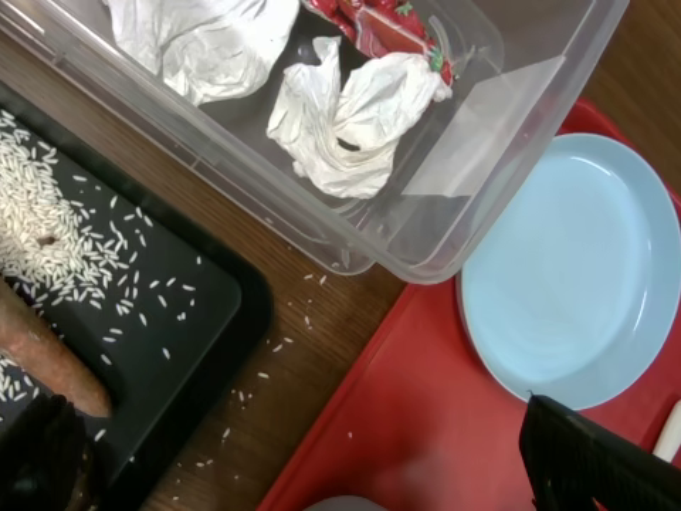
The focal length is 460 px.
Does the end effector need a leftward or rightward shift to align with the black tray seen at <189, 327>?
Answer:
Left, as far as I can tell.
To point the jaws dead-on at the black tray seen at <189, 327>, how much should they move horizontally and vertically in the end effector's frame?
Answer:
Move the gripper 6.2 centimetres to the left and 7.7 centimetres down.
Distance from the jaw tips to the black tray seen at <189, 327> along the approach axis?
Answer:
Looks like 14.4 centimetres.
